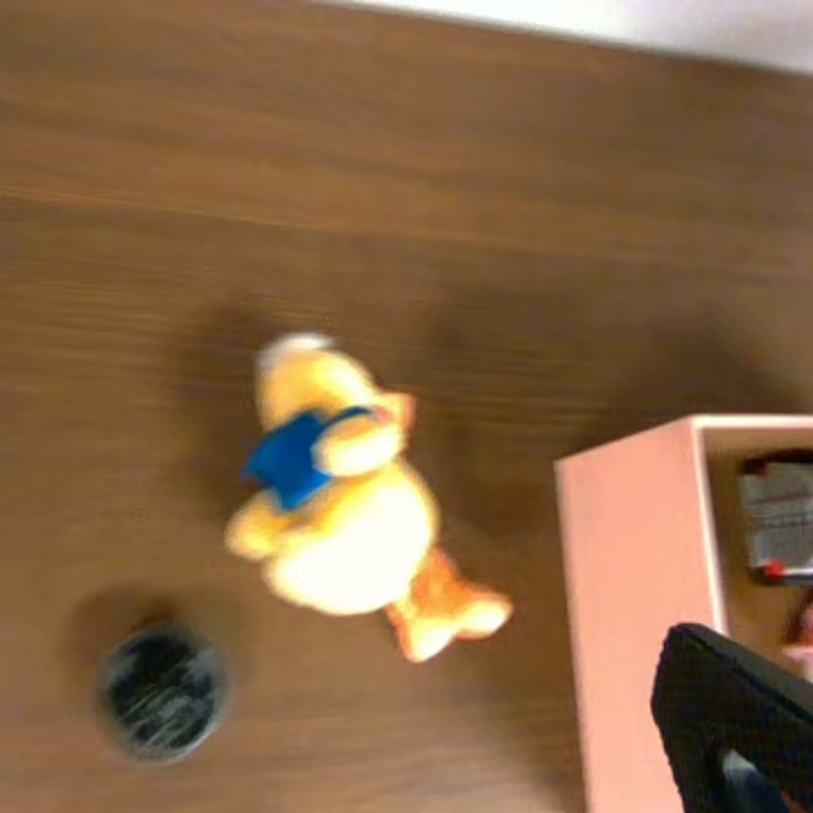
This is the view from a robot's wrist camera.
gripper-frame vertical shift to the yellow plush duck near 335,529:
down by 0.098m
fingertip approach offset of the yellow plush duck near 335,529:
0.168m
